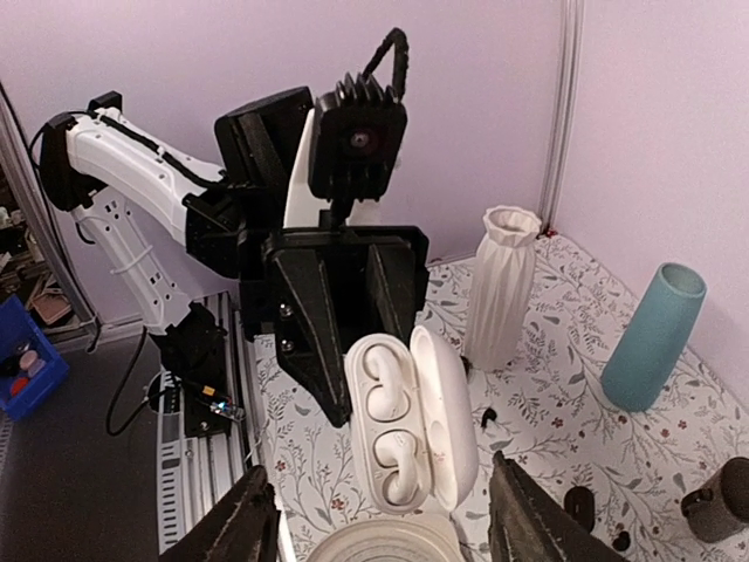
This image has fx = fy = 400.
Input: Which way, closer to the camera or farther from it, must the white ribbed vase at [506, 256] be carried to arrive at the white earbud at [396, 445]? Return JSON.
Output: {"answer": "closer"}
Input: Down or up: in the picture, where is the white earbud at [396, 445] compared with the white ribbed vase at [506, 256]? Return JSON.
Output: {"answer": "down"}
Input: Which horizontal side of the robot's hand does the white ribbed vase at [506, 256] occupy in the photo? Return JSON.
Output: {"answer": "right"}
